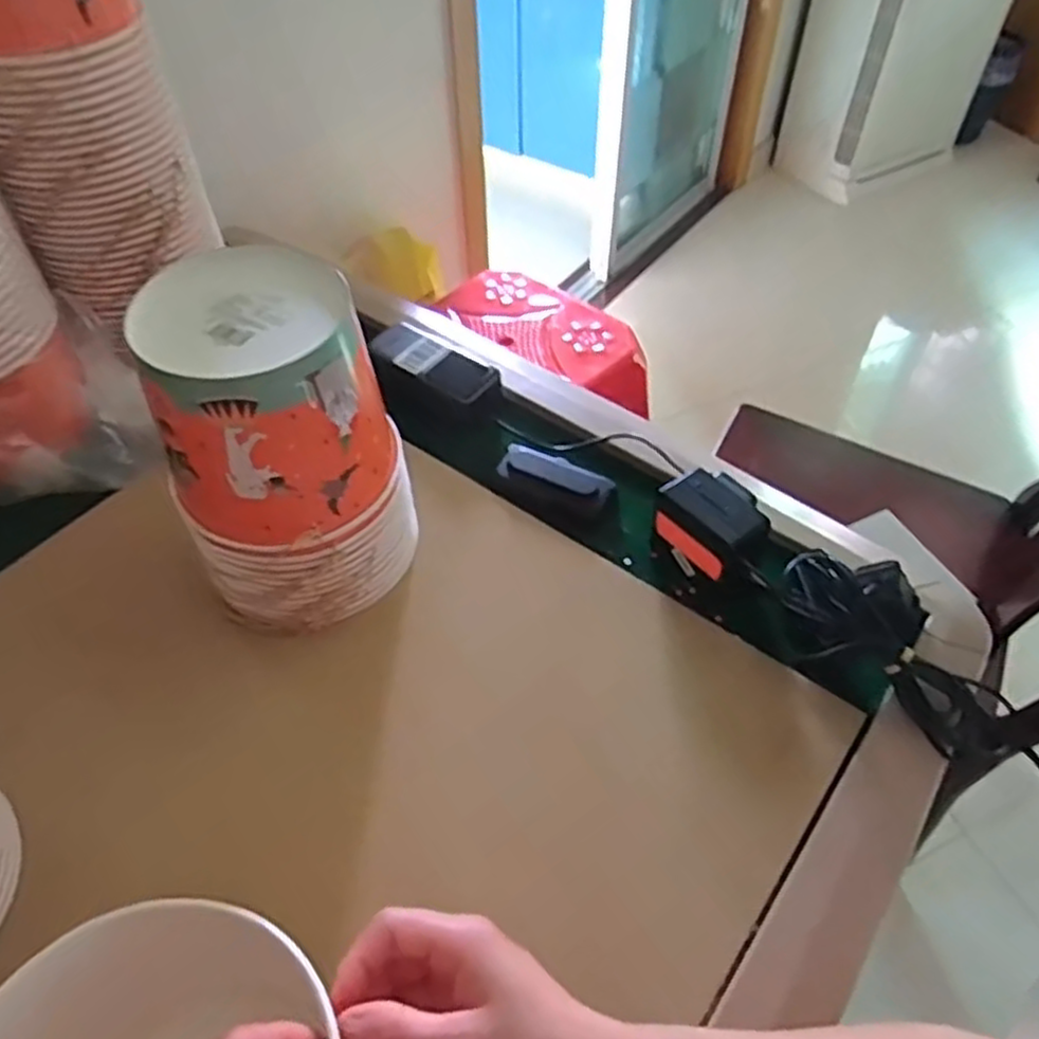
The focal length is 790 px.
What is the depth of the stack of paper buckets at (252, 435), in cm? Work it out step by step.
Edge pixels: (208, 250), (333, 624)
True size ≈ 27.2 cm
Apparent size = √((333 - 208)² + (624 - 250)²) = 394 px
Distance from the camera = focal length × true size / apparent size = 790 × 27.2 / 394 = 54.5 cm
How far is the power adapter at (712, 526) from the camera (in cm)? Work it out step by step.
Edge pixels: (666, 483), (751, 559)
True size ≈ 8.8 cm
Apparent size = √((751 - 666)² + (559 - 483)²) = 114 px
Distance from the camera = focal length × true size / apparent size = 790 × 8.8 / 114 = 61.0 cm
